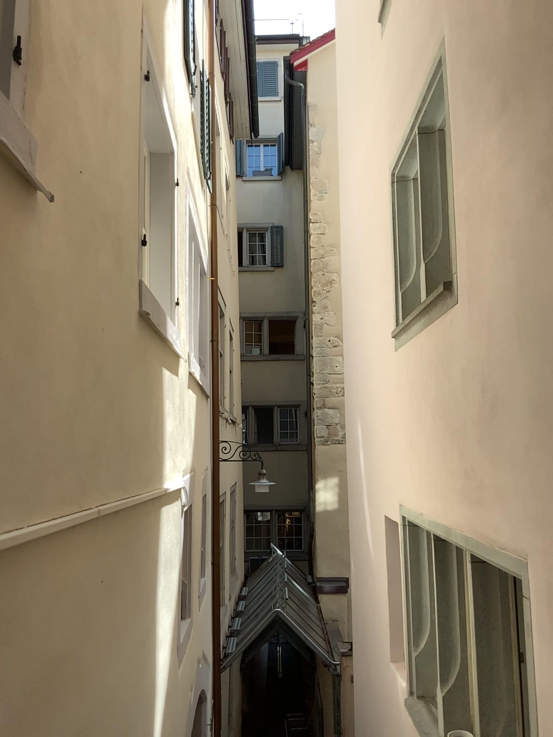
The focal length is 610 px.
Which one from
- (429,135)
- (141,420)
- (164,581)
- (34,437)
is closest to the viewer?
(34,437)

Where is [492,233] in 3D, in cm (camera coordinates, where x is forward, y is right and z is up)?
(259, 91, 56)

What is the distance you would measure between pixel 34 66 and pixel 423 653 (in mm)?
4256

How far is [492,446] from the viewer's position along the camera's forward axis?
2.62 metres

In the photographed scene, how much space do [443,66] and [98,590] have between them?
3.03 metres

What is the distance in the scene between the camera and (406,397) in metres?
4.37

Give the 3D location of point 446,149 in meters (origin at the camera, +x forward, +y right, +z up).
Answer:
(3.24, 0.89, 1.14)

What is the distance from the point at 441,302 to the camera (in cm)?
345

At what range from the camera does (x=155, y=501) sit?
11.1ft

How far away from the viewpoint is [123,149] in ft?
8.82

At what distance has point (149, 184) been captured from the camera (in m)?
4.39

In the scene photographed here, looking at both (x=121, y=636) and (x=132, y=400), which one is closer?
(x=121, y=636)

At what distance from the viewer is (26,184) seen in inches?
65.0

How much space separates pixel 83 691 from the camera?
6.78 feet

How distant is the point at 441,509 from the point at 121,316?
6.78ft

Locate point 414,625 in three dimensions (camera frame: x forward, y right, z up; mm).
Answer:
(4609, 1030, -1941)

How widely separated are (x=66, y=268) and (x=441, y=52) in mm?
2441

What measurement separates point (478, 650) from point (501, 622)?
0.57 meters

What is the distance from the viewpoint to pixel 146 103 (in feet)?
13.9

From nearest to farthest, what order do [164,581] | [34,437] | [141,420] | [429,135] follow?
1. [34,437]
2. [141,420]
3. [164,581]
4. [429,135]

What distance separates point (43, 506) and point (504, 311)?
6.11 feet

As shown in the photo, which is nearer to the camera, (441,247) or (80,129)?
(80,129)

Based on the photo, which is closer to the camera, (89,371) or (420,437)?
(89,371)
